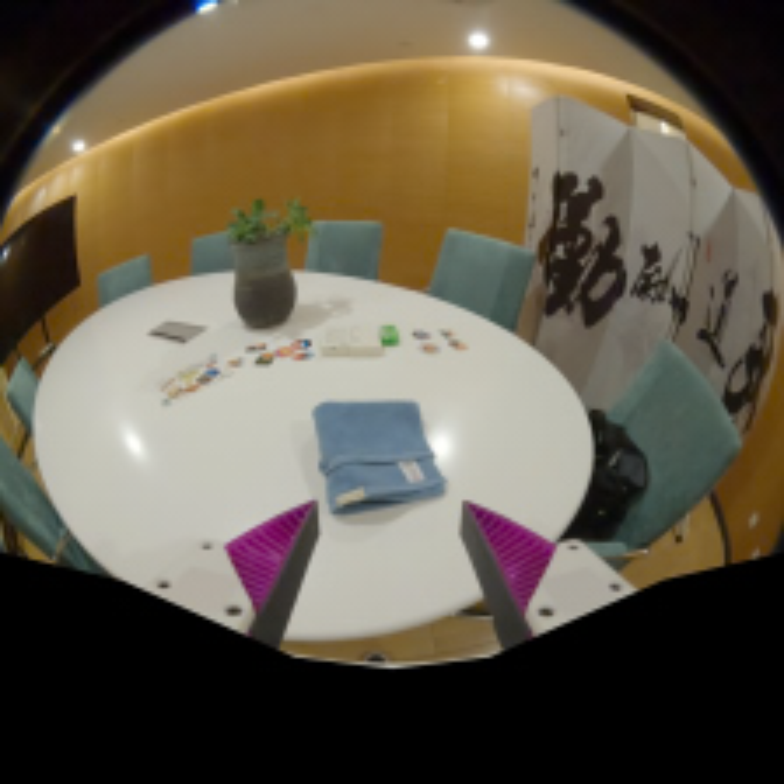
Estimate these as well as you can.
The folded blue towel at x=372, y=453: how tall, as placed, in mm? 66 millimetres
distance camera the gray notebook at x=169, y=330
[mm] 897 millimetres
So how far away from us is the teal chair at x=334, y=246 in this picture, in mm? 1699 millimetres
